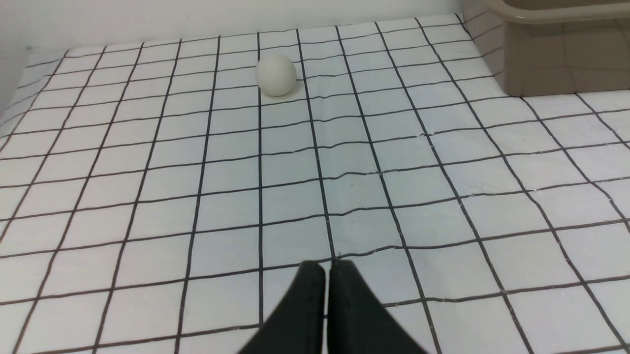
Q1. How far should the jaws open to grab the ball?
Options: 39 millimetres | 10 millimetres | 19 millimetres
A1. 39 millimetres

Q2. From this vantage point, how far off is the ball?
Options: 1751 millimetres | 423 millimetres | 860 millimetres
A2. 423 millimetres

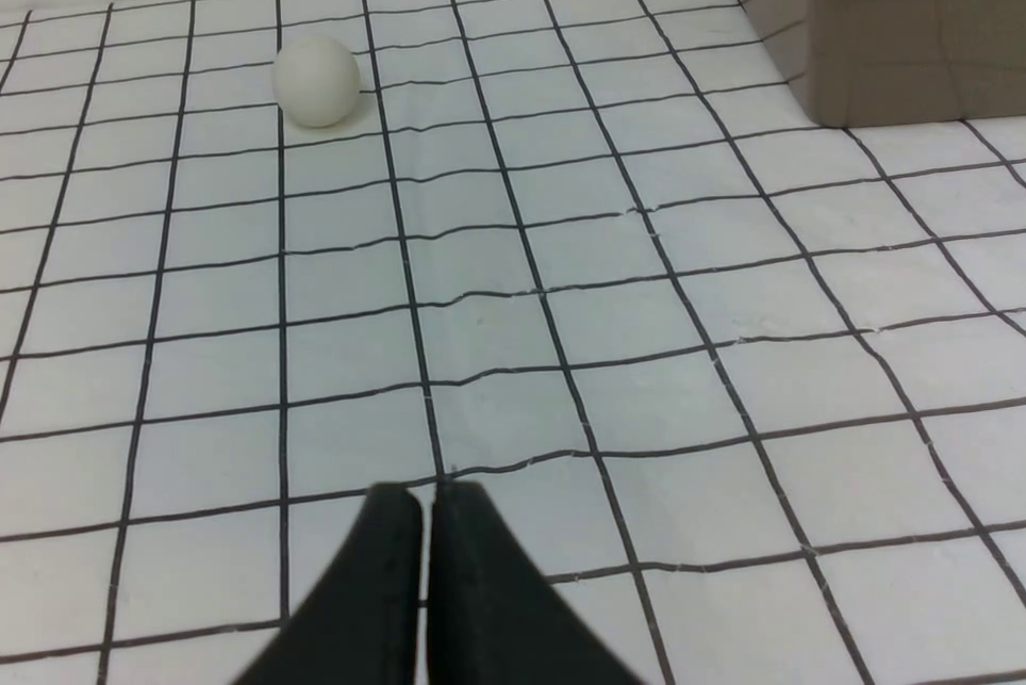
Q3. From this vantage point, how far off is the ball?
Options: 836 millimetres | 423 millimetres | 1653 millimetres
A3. 423 millimetres

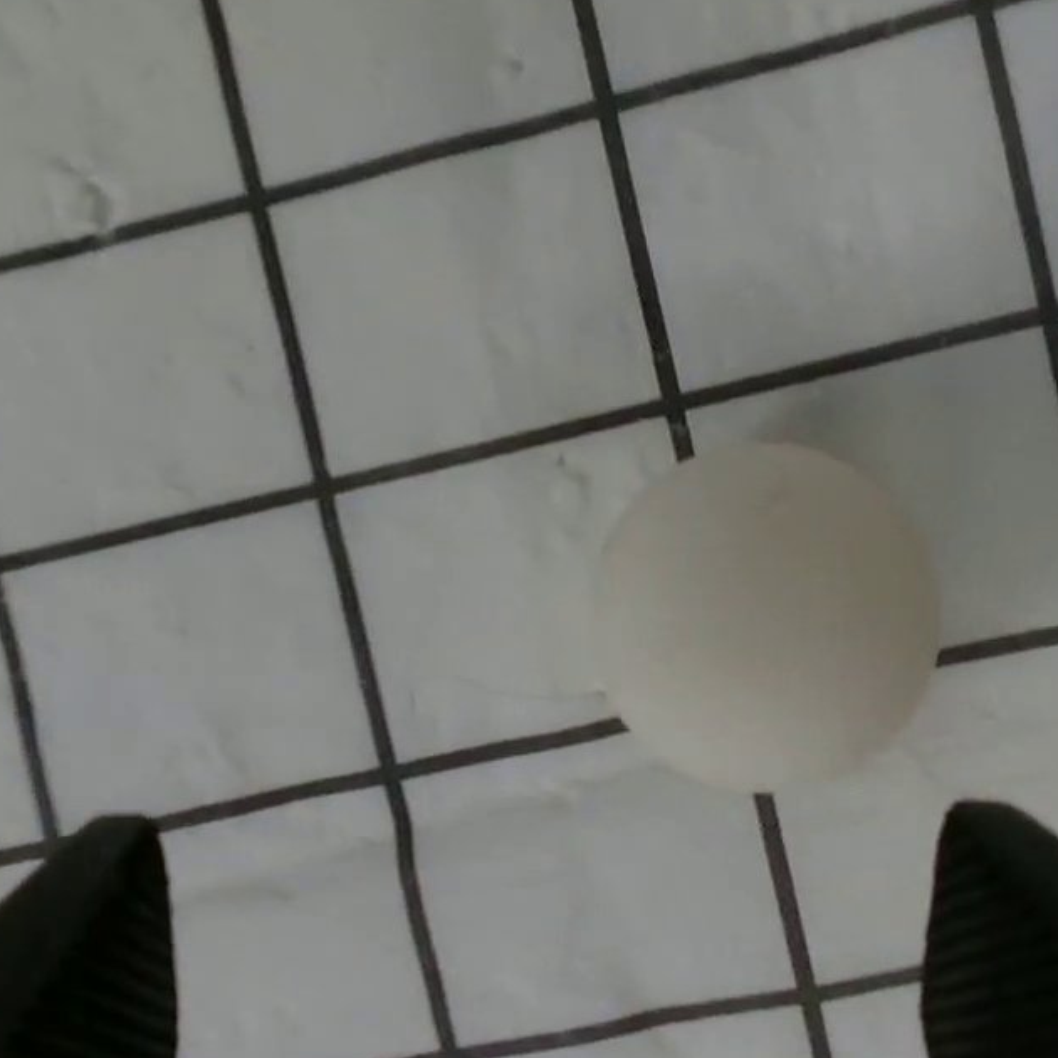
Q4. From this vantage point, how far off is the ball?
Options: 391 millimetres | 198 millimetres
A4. 198 millimetres

